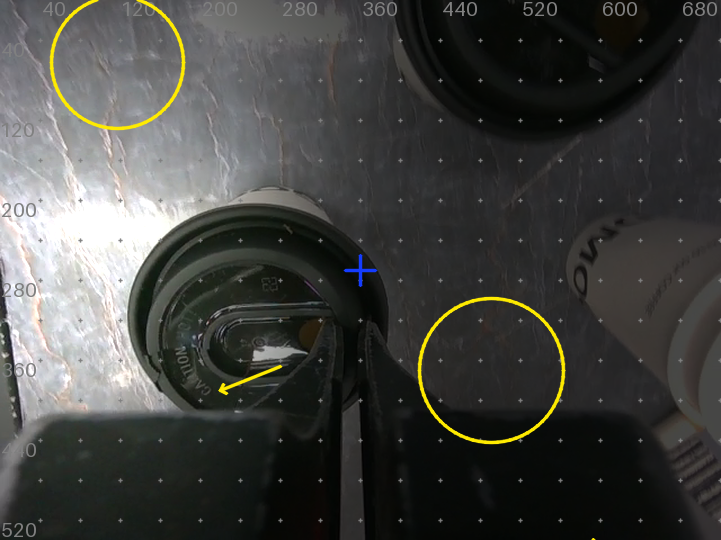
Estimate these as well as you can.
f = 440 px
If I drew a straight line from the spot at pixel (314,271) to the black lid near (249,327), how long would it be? About 3.2 centimeters
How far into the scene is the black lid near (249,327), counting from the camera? About 14.9 centimeters
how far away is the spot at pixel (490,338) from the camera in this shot About 29.2 centimeters
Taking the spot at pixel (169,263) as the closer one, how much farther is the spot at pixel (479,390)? About 16.0 centimeters
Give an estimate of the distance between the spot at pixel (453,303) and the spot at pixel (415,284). About 2.9 centimeters
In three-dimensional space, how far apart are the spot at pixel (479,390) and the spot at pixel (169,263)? About 23.3 centimeters
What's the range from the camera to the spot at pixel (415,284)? About 27.6 centimeters
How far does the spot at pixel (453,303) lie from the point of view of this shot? About 28.2 centimeters
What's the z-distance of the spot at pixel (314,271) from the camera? About 13.9 centimeters
